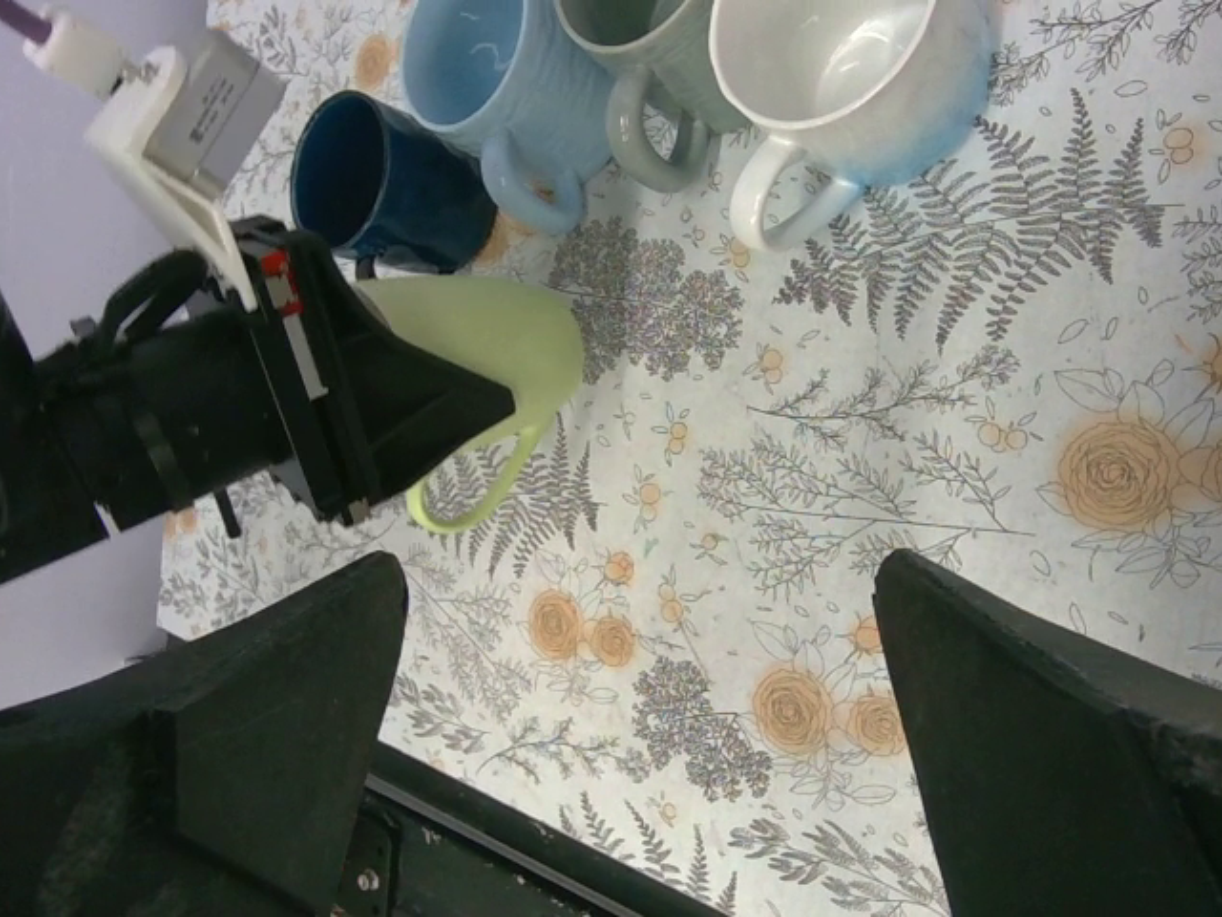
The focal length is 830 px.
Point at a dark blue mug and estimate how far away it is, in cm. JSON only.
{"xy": [390, 199], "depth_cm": 43.6}
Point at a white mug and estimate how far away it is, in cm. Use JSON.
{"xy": [835, 56], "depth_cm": 37.6}
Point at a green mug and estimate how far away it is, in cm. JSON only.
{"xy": [485, 323], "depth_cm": 36.8}
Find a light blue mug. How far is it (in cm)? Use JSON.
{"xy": [508, 90], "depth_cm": 38.1}
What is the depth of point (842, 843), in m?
0.37
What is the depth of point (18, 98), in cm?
65.7
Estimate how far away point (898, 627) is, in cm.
13.7
